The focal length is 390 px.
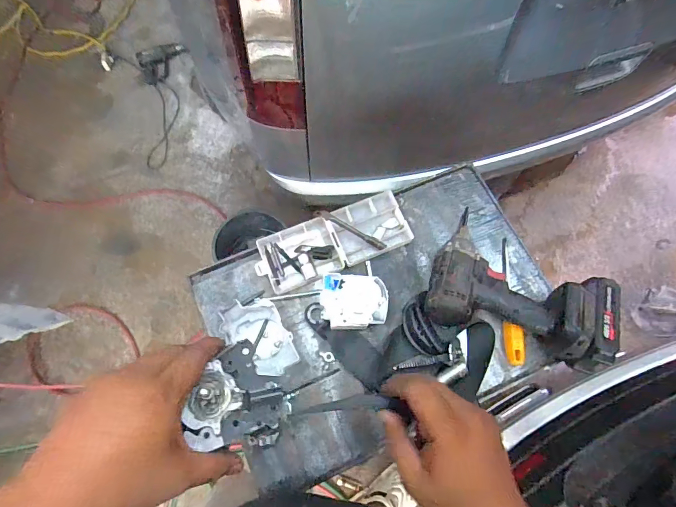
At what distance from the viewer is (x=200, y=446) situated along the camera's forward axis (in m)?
0.318

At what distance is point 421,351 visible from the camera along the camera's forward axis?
0.520 meters

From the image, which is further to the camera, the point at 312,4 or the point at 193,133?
the point at 193,133

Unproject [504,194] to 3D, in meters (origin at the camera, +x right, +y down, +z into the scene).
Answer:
(0.659, -0.234, 1.544)

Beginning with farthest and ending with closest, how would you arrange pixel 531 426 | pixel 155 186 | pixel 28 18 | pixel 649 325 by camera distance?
1. pixel 28 18
2. pixel 155 186
3. pixel 649 325
4. pixel 531 426

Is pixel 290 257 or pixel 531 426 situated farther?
pixel 531 426

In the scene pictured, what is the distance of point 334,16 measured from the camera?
1060 mm

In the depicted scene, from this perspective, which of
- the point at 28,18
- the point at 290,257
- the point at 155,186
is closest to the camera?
the point at 290,257

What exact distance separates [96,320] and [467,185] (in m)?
1.368

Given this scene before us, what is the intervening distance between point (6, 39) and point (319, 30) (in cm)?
187.1

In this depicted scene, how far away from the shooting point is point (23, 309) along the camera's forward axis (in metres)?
1.046

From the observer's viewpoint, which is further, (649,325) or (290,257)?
(649,325)

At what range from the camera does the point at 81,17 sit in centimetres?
205.5

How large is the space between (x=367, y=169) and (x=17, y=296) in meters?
1.330

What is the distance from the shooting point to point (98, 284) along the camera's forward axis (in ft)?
4.745

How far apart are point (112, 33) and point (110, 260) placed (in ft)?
3.941

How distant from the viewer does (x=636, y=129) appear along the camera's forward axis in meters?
1.581

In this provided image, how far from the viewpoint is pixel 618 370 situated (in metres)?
0.972

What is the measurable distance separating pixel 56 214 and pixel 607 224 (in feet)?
7.037

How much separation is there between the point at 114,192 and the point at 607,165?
200.1 cm

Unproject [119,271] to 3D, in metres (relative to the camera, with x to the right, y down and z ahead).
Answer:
(-0.827, 0.067, 1.471)

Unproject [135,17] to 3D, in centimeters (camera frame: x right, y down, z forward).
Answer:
(-98.4, -115.0, 189.4)

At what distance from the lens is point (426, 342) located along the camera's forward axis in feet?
1.704
